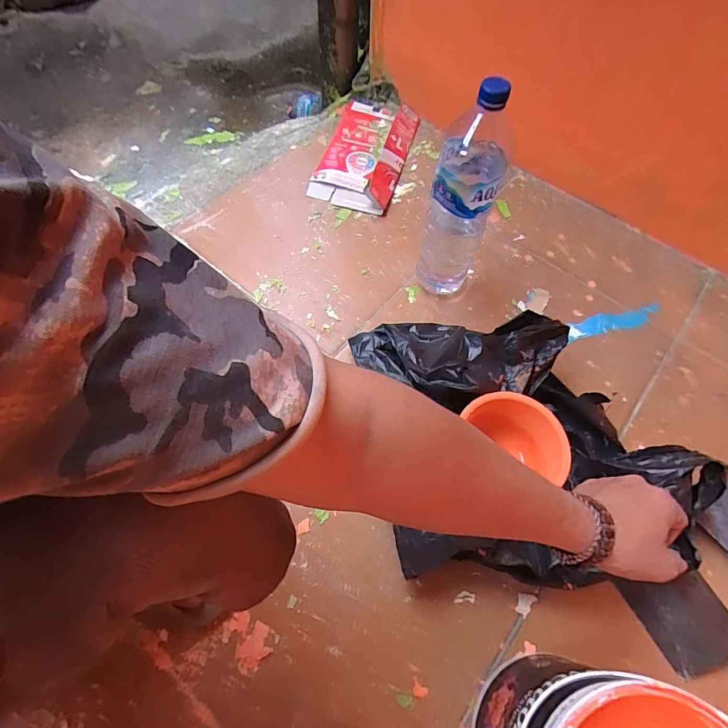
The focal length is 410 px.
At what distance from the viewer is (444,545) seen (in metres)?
0.44

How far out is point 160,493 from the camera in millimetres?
157

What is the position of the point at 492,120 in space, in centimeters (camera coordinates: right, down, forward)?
(23.8, -45.1, 75.3)

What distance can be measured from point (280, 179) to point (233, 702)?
32.35 inches

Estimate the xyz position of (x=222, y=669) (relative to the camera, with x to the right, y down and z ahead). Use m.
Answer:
(-0.155, 0.334, 0.445)

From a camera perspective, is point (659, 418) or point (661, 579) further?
point (659, 418)

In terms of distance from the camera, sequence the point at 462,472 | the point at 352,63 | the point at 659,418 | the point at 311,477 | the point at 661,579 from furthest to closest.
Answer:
the point at 352,63, the point at 659,418, the point at 661,579, the point at 462,472, the point at 311,477

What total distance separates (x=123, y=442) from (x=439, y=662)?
1.539ft

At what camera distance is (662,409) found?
24.30 inches

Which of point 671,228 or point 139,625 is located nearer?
point 139,625

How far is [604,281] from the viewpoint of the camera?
2.447 feet

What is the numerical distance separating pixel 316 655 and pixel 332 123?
98.9 centimetres

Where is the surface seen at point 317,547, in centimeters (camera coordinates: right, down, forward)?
(-5.8, 22.6, 50.2)

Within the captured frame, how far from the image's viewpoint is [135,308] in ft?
0.45

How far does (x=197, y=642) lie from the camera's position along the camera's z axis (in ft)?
1.50

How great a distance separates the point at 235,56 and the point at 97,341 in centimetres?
194.0

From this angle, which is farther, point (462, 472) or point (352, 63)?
point (352, 63)

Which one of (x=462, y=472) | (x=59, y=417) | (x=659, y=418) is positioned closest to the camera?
(x=59, y=417)

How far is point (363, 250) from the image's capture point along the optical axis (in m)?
0.74

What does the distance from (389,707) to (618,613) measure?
285 mm

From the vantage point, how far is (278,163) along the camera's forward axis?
0.85 meters

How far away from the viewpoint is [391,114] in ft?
3.10

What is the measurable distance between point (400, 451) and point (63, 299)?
0.494ft
